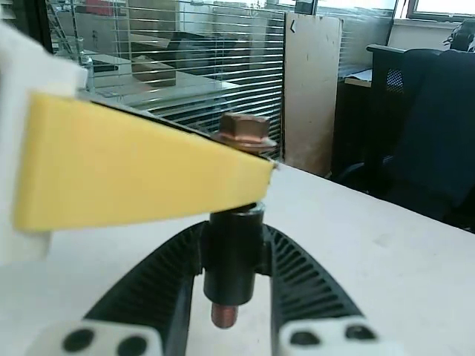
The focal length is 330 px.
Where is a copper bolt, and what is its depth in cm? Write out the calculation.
Location: (223, 315)
Edge pixels: (211, 315), (236, 318)
Apparent size = √((236 − 211)² + (318 − 315)²) = 25 px
Actual size ≈ 1.0 cm
Depth = focal length × actual size ÷ apparent size = 330 × 1.0 ÷ 25 = 13.2 cm
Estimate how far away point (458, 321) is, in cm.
27.0
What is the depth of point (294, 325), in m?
0.080
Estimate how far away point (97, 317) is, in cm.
8.0
